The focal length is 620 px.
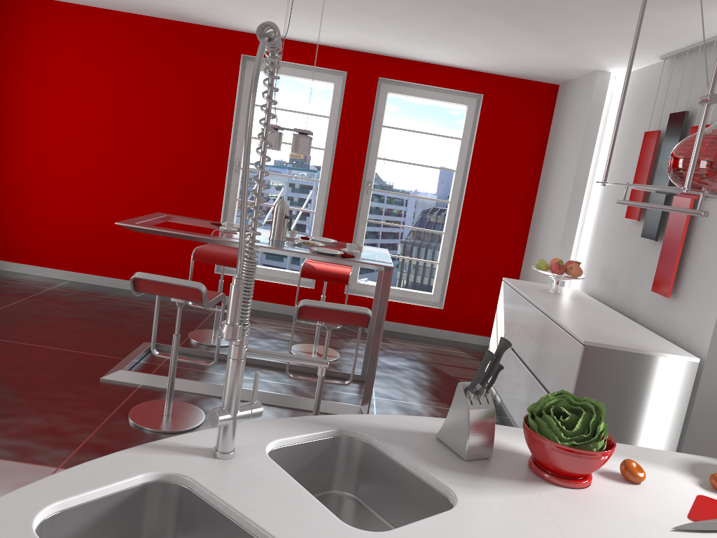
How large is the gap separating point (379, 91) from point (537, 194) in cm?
182

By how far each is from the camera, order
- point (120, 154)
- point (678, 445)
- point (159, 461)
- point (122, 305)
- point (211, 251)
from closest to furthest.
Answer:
point (159, 461) < point (678, 445) < point (211, 251) < point (122, 305) < point (120, 154)

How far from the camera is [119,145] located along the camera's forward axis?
594cm

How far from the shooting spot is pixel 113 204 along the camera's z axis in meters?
6.03

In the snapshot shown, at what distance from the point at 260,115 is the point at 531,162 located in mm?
2644

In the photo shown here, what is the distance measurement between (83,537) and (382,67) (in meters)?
5.26

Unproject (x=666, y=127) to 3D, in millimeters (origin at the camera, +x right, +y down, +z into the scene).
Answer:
(2022, -927, 4081)

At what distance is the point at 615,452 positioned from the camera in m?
1.79

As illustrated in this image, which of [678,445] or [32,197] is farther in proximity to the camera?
[32,197]

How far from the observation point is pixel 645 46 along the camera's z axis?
157 inches

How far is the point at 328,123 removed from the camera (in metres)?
6.01

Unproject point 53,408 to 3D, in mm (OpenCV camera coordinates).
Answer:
(-1678, 765, 3417)

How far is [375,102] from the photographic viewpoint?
5.99 metres

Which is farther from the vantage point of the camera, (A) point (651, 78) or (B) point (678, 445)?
(A) point (651, 78)

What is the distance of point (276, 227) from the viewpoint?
13.3ft

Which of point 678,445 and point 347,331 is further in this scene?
point 347,331

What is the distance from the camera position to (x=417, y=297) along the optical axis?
629 cm

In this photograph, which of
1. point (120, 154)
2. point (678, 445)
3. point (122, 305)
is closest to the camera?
point (678, 445)

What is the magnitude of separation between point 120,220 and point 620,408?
189 inches

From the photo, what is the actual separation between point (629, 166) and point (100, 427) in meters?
3.91

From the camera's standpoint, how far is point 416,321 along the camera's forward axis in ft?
20.4

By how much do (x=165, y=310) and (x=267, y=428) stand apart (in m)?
4.34

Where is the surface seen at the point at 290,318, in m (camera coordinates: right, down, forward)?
(-0.66, 0.48, 6.08)
